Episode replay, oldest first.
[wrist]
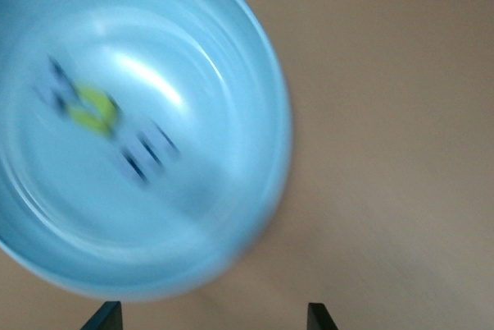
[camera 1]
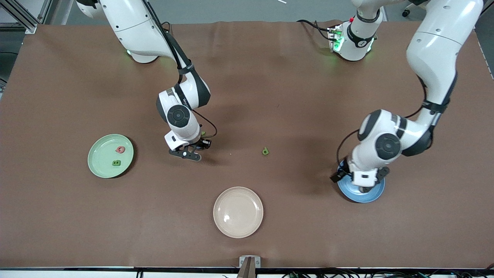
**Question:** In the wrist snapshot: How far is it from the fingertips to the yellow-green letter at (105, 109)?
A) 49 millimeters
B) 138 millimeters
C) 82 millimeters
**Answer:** B)

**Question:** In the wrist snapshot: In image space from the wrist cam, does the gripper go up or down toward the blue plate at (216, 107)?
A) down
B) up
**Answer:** B)

